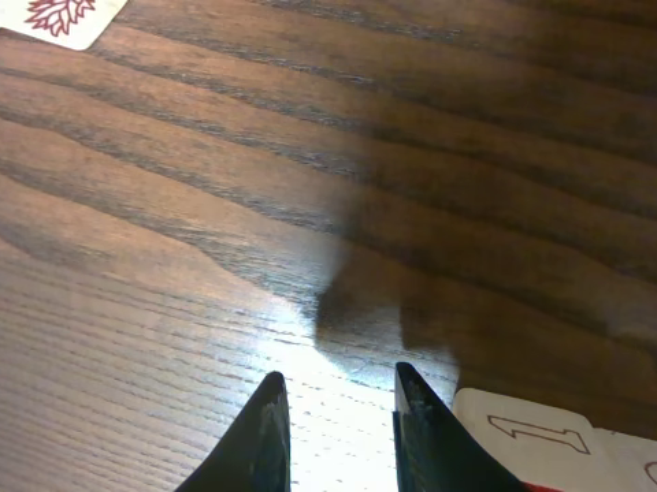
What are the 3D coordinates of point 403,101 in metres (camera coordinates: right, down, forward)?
(0.016, -0.032, 0.097)

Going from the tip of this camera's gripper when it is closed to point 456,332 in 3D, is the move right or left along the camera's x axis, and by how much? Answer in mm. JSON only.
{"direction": "right", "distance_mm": 30}

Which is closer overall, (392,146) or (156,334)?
(392,146)

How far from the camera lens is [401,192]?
0.101 meters

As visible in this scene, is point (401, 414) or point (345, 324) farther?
point (345, 324)

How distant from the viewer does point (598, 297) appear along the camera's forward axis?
0.314 feet

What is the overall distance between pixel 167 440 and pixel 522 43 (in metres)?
0.136

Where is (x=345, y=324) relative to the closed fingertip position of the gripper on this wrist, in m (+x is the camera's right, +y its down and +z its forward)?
(0.004, -0.015, 0.015)

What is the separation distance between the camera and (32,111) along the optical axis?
11.8 cm

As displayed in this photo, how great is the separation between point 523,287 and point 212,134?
0.081 meters

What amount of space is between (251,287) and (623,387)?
3.51 inches

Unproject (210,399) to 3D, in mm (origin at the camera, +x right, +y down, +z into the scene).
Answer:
(-33, 42, 122)

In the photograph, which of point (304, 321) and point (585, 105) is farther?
point (304, 321)

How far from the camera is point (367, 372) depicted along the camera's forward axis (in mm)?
111

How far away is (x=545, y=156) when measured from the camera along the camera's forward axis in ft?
0.306

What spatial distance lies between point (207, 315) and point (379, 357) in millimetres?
46

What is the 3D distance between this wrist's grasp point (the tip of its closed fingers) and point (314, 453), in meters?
0.031

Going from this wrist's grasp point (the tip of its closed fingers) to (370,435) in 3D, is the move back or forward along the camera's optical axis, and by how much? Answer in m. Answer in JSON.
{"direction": "forward", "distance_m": 0.019}

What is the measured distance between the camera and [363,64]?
0.098m

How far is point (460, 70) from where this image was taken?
0.094 metres

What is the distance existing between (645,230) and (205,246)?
10.0 cm

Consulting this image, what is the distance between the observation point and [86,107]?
115 mm

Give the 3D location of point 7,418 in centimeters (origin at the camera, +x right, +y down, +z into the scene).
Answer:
(-10.2, 5.5, 14.0)

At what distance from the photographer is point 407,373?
8.7cm

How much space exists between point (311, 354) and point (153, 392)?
4.9 centimetres
